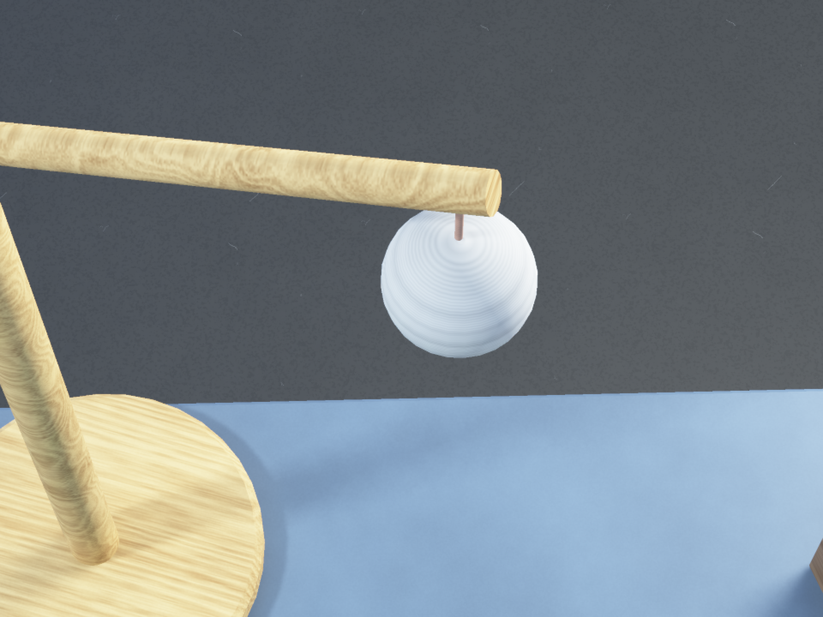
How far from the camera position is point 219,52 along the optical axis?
73.93 inches

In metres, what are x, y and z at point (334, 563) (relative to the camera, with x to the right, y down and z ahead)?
(-0.031, 0.101, 0.776)

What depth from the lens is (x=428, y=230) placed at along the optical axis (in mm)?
482

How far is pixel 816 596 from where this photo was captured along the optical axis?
0.769 m

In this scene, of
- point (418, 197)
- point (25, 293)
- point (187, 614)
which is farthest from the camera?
point (187, 614)

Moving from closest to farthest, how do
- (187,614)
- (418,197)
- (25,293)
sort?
1. (418,197)
2. (25,293)
3. (187,614)

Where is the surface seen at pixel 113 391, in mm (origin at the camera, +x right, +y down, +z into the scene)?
(-261, 72, 1705)

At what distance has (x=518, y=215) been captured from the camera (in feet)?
5.874

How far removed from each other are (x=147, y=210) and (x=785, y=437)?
1.077m

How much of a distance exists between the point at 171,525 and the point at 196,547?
0.046 feet

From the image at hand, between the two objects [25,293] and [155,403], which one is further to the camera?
[155,403]

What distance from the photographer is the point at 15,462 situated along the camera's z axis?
78.1 cm

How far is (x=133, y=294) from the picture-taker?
175.1 cm

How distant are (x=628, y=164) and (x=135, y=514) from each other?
3.650ft

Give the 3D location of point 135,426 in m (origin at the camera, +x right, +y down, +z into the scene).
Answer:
(-0.112, 0.048, 0.789)

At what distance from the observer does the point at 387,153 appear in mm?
1822

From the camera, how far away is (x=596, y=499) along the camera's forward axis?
2.587ft

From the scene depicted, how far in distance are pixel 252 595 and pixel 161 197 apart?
3.533ft

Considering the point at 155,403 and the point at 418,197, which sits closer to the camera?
the point at 418,197

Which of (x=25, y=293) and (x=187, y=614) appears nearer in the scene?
(x=25, y=293)

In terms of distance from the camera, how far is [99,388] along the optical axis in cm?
170.6

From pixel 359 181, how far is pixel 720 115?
1421mm

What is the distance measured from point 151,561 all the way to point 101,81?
3.810 feet
